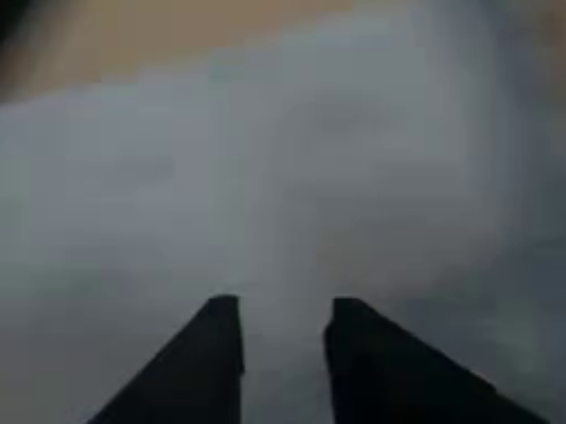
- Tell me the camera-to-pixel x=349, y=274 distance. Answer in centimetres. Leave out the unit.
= 18.1
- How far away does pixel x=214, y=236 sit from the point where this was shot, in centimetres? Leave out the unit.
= 17.2
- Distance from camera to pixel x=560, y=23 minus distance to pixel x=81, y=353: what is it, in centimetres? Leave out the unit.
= 6.5
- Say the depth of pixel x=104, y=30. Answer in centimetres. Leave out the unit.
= 17.4
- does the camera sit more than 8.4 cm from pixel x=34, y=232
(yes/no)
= yes
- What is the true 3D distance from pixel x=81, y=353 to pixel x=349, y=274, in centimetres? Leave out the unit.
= 6.6
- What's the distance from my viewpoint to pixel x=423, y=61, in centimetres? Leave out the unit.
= 20.2
